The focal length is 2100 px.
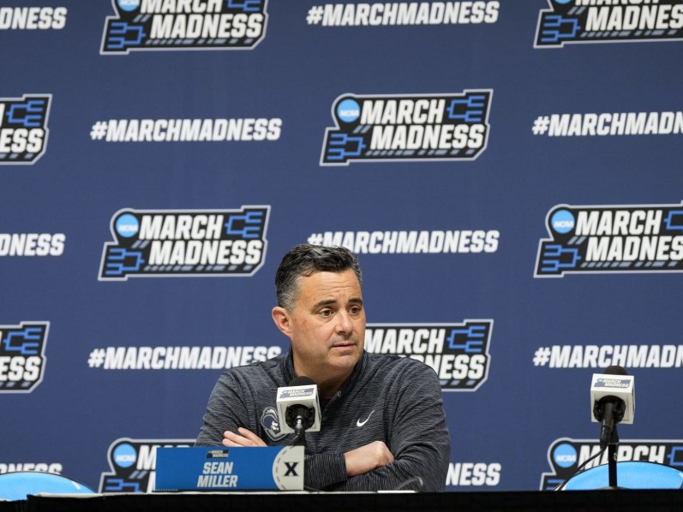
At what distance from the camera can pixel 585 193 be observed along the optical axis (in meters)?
9.69

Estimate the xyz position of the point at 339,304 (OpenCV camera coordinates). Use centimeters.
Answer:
(-1, 15, 661)

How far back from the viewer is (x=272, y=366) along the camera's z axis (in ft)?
22.7

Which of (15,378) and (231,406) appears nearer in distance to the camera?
(231,406)

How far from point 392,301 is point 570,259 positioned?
84 centimetres

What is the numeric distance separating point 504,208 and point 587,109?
2.00ft

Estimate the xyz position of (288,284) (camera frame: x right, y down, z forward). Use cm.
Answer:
(-17, 9, 681)

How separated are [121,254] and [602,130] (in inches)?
91.8

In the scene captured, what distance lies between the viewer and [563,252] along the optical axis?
9634mm

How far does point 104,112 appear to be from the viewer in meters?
10.1

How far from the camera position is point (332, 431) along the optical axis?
21.5 ft

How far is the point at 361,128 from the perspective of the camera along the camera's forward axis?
9.96 metres

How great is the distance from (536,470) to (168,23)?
280 centimetres

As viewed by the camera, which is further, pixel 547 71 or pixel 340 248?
pixel 547 71

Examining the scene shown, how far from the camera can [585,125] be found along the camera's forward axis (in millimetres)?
9793

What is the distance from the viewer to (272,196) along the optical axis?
9.93 m

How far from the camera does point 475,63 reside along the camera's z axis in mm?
9974

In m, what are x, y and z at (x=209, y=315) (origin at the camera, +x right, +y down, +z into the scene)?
(-0.62, 0.28, 9.82)

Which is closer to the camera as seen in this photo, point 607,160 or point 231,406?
point 231,406

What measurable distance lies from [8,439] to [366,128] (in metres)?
2.23

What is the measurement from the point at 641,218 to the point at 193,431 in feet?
7.47
